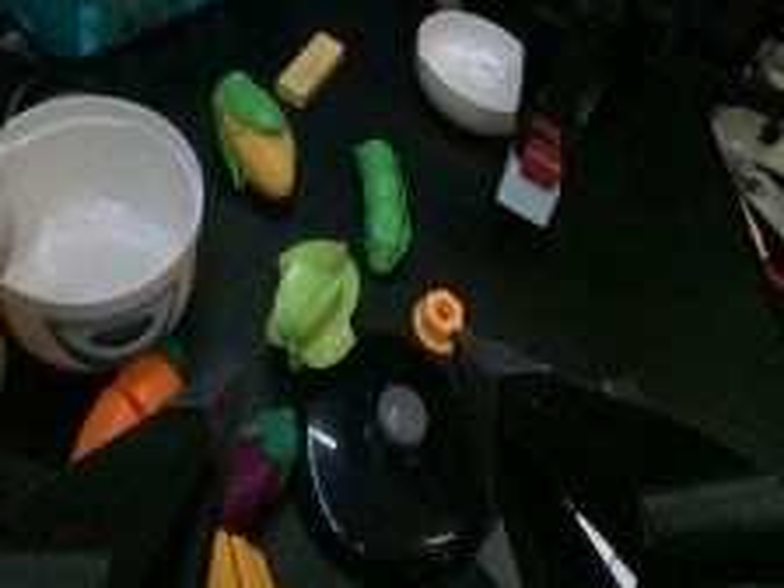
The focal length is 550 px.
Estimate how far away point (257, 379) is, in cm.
31.1
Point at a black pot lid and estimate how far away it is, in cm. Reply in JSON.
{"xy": [393, 474], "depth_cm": 28.1}
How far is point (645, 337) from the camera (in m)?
0.394
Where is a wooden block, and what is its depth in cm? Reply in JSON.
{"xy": [320, 61], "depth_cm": 45.6}
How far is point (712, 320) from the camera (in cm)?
41.9
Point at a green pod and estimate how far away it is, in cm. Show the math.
Pixel: (386, 229)
Edges: (364, 206), (405, 202)
Size in the image = √((405 − 364)² + (206 − 202)²) = 41 px
Real size ≈ 2.8 cm
Distance = focal length × real size ÷ size in the image = 550 × 2.8 ÷ 41 = 37.6 cm
